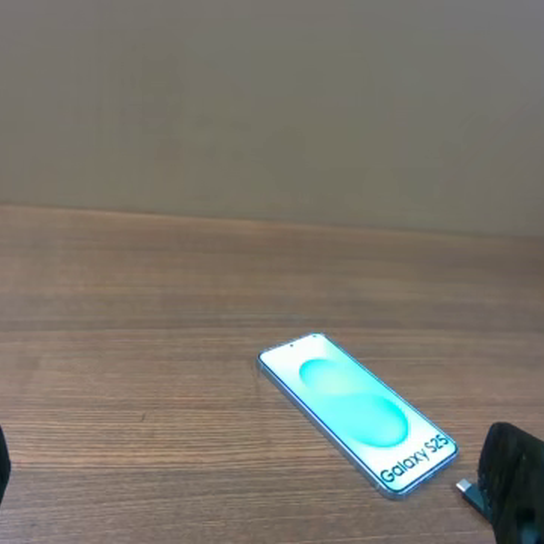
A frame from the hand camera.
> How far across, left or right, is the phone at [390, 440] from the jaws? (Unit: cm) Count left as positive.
-9.3
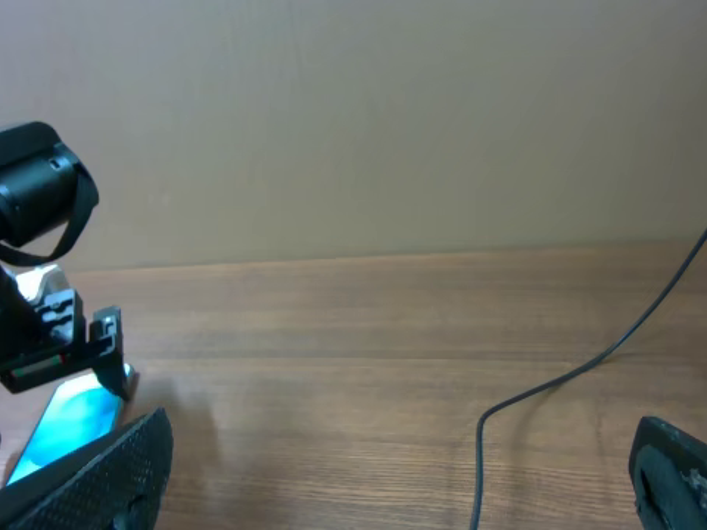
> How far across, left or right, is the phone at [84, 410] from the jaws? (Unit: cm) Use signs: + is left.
27.6
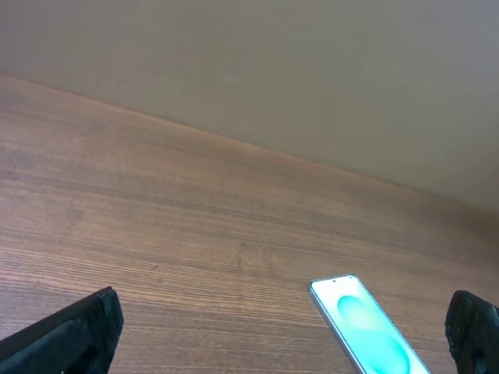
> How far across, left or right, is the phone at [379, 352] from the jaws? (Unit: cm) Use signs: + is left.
-8.6
